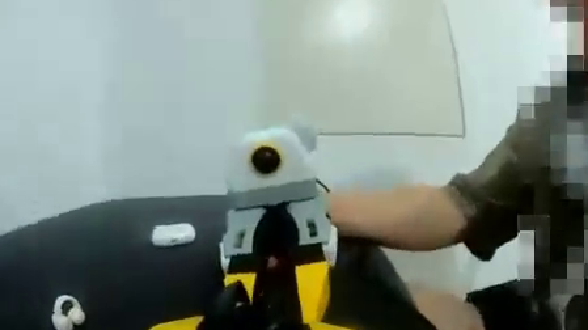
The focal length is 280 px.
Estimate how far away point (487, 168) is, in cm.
29.4
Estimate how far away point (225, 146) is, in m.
0.715
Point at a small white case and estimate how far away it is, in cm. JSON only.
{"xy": [173, 235], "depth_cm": 34.4}
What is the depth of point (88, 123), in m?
0.685
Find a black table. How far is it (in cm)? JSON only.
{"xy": [117, 265], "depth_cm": 27.9}
